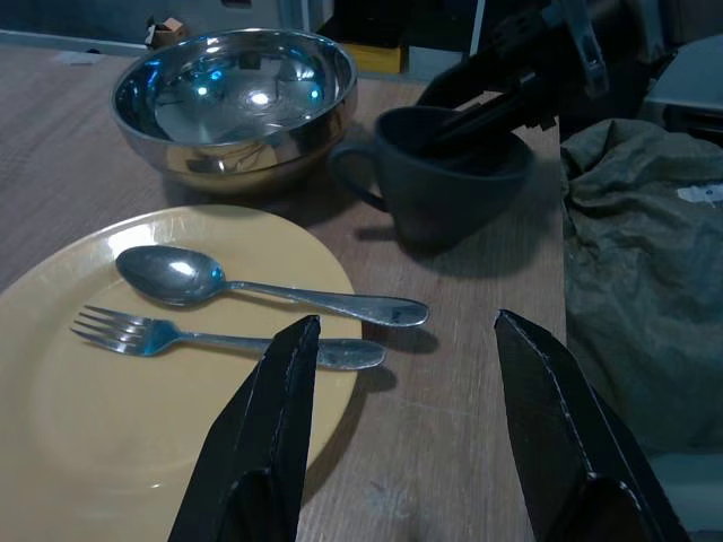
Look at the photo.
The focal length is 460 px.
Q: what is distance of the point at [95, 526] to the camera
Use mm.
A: Roughly 197 mm.
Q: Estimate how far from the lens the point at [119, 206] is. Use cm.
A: Roughly 34.7 cm.
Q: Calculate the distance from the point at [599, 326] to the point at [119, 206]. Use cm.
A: Roughly 66.6 cm.
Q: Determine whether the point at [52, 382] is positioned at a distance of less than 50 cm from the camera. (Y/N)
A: Y.
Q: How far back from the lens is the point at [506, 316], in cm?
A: Roughly 10.6 cm.
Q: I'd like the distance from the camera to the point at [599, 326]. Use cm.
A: Roughly 70.5 cm.
